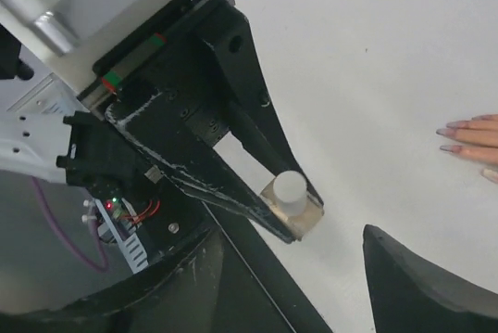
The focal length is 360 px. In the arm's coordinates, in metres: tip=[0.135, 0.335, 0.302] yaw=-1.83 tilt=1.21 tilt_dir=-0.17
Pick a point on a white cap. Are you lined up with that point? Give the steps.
White cap: pixel (290, 186)
Where the gripper would land, going straight down: (351, 282)
Gap right in the image ~ -0.004 m
Gap up in the image ~ 0.025 m
Image right, in the arm's axes = (cos(yaw), sin(yaw)) = (cos(-1.83), sin(-1.83)) = (-0.256, -0.967)
Image up, in the arm's axes = (-sin(yaw), cos(yaw)) = (0.967, -0.256)
Move = gap right * image right + gap up * image up = -0.004 * (-0.256, -0.967) + 0.025 * (0.967, -0.256) = (0.025, -0.003) m
Goal = tip + move = (0.135, 0.335) + (0.025, -0.003) = (0.160, 0.332) m
Distance to move = sqrt(0.025**2 + (-0.003)**2) = 0.025 m
Lined up (within 0.02 m)? 0.025 >= 0.02, so no
